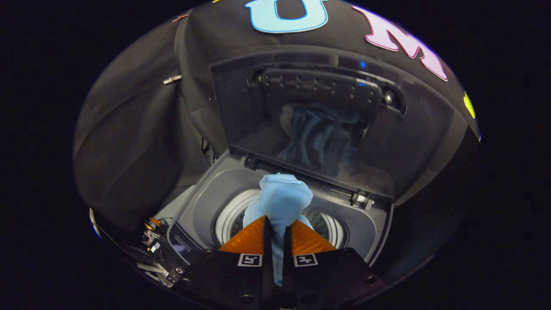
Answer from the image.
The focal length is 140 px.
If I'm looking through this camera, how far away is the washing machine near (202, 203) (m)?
From the viewpoint of this photo, the washing machine near (202, 203) is 0.249 m away.

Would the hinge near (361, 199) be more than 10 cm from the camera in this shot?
yes

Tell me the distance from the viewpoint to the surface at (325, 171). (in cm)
In this image, the depth of the surface at (325, 171) is roughly 23.6 cm.

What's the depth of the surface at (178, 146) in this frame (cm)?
Seen from the camera, the surface at (178, 146) lies at a depth of 78.9 cm.

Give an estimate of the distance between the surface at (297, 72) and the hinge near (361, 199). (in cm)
The distance from the surface at (297, 72) to the hinge near (361, 199) is 26.5 cm.

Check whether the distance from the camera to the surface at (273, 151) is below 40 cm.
yes

